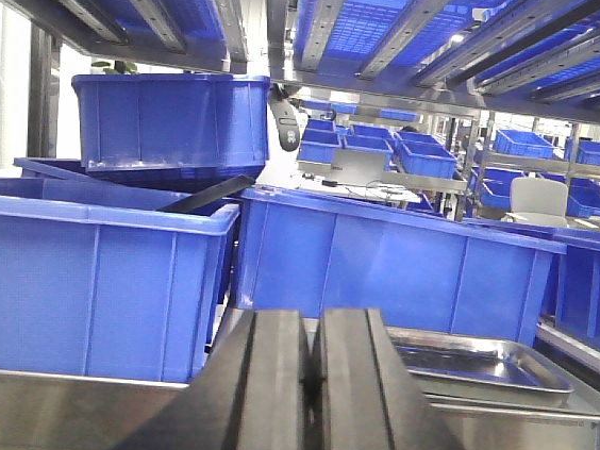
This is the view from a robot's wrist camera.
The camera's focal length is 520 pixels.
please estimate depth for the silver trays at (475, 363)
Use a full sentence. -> The estimated depth of the silver trays at (475, 363) from the camera is 705 mm.
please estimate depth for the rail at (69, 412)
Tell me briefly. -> The depth of the rail at (69, 412) is 476 mm.
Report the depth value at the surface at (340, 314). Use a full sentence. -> The image puts the surface at (340, 314) at a depth of 111 mm.
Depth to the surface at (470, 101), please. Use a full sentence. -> The surface at (470, 101) lies at roughly 1279 mm from the camera.
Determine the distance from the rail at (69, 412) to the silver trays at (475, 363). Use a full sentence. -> A straight line from the rail at (69, 412) to the silver trays at (475, 363) would be 491 mm long.
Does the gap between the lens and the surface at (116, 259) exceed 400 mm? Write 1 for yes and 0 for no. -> 1
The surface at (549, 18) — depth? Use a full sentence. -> The estimated depth of the surface at (549, 18) from the camera is 806 mm.
